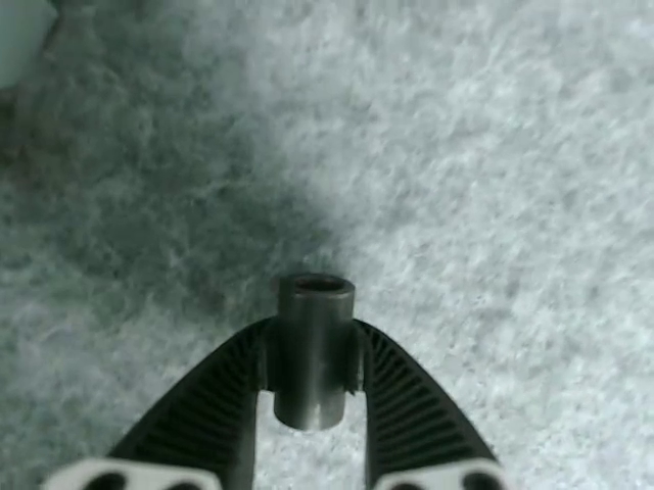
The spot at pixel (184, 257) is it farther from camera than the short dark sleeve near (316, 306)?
Yes.
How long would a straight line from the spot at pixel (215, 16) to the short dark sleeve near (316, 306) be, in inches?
About 3.1 inches apart.
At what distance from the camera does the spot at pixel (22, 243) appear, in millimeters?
It's roughly 117 millimeters from the lens.
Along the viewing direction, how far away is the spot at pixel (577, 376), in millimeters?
Around 146 millimeters.
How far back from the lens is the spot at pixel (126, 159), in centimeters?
12.0 centimeters, roughly.
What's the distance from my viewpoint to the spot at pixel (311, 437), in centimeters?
Roughly 13.5 centimeters.
